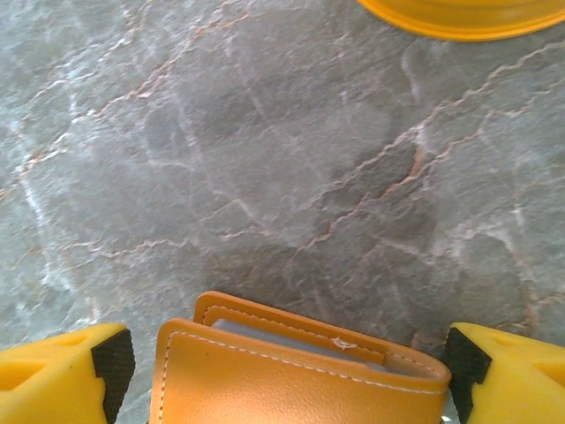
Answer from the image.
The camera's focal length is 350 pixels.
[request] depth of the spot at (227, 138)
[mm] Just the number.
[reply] 107
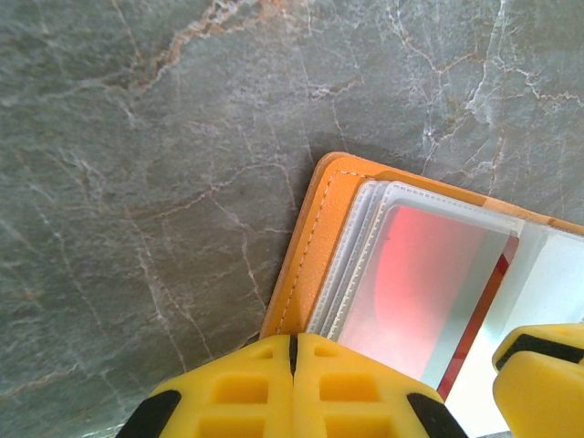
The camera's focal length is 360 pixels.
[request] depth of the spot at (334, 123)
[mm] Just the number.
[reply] 82
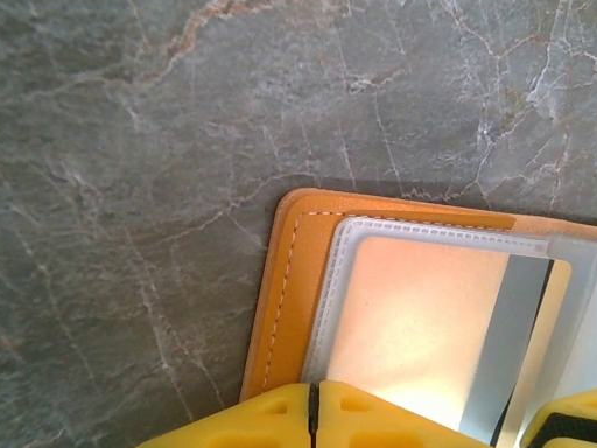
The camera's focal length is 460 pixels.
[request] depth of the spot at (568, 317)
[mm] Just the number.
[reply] 120
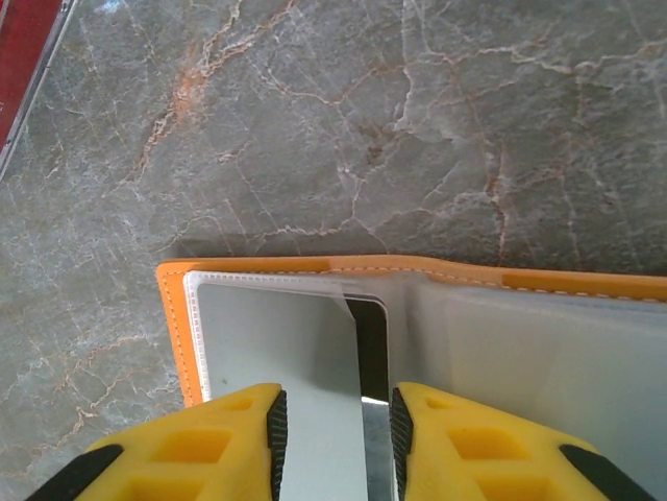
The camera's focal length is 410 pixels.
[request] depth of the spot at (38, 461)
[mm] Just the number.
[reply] 209
